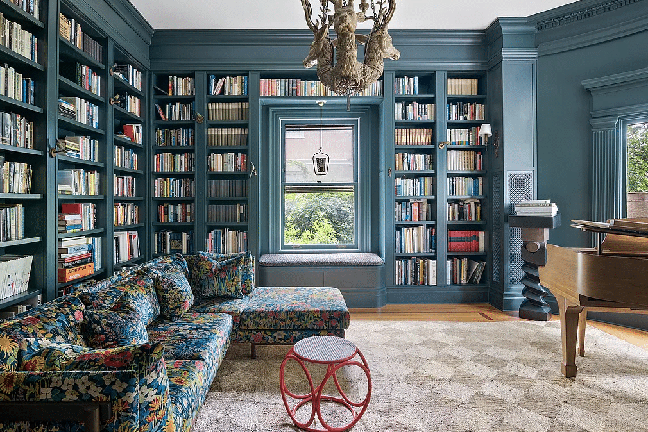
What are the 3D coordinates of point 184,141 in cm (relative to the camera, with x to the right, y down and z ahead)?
(-168, -89, 443)

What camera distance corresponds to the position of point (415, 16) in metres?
4.11

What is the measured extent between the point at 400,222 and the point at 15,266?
3.74 metres

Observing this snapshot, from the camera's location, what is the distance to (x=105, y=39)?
342 centimetres

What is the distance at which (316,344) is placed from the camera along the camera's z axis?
216cm

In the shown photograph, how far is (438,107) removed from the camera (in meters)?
4.59

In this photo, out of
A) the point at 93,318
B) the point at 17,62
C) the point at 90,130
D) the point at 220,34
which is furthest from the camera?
the point at 220,34

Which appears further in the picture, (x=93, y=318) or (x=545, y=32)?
(x=545, y=32)

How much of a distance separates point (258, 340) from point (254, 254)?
5.55 ft

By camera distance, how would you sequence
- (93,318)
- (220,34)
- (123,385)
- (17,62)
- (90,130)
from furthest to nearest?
(220,34) → (90,130) → (17,62) → (93,318) → (123,385)

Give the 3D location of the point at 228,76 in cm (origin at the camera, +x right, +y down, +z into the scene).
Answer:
(-116, -169, 448)

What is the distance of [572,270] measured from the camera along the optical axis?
2.61 m

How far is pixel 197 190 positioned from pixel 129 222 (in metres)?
0.83

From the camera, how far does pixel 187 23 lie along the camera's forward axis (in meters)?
4.14

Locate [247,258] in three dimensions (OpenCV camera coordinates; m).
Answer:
(-0.69, 0.38, 3.38)

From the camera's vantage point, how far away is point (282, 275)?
4516 millimetres

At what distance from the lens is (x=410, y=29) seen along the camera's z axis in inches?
175

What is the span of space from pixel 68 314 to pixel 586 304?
3.01m

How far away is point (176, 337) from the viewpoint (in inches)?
90.0

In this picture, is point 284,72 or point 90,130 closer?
point 90,130

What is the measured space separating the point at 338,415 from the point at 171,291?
1.41m

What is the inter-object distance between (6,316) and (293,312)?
73.9 inches

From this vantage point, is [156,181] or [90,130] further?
[156,181]
